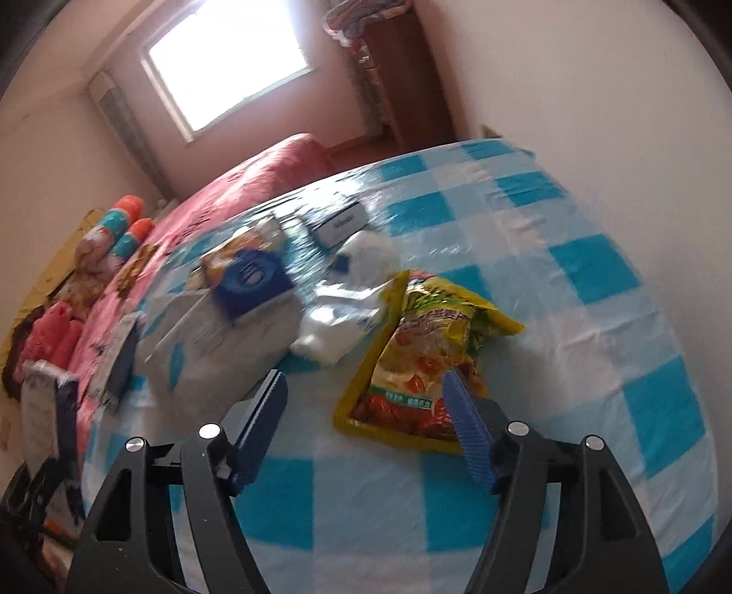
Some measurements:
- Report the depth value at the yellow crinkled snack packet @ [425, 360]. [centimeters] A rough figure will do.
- Somewhere near 13 centimeters.
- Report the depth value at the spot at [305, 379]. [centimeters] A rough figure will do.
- Somewhere near 17 centimeters.
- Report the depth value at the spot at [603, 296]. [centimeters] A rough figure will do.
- Somewhere near 13 centimeters.
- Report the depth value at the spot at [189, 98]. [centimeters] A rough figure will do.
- Somewhere near 179 centimeters.
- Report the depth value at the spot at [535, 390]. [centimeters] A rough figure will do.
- Somewhere near 12 centimeters.
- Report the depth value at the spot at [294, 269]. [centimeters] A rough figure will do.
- Somewhere near 25 centimeters.
